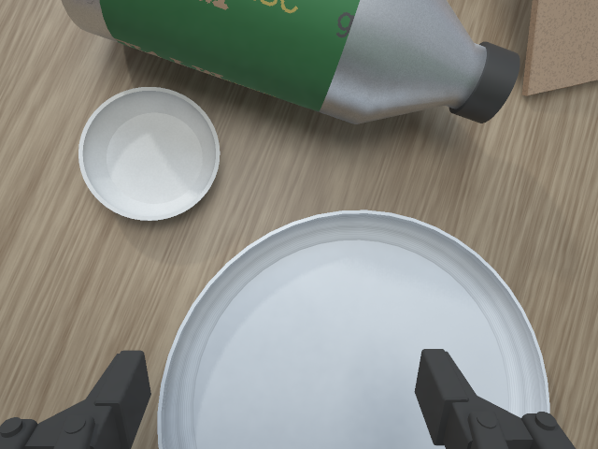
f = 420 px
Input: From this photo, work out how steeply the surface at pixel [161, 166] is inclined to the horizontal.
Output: 0 deg
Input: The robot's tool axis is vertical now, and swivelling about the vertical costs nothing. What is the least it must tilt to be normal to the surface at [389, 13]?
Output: 13 deg
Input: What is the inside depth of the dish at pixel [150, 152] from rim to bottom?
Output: 0.3 inches
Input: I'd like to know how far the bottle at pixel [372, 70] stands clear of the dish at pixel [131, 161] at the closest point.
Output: 0.5 inches
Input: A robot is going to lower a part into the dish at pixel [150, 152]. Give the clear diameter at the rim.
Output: 2.2 inches
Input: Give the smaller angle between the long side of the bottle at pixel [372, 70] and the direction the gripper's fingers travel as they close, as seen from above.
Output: 17 deg
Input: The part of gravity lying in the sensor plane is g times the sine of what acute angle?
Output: 9 deg
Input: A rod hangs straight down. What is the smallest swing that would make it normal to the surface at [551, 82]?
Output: 33 deg
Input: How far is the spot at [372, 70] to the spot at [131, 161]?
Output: 4.3 inches
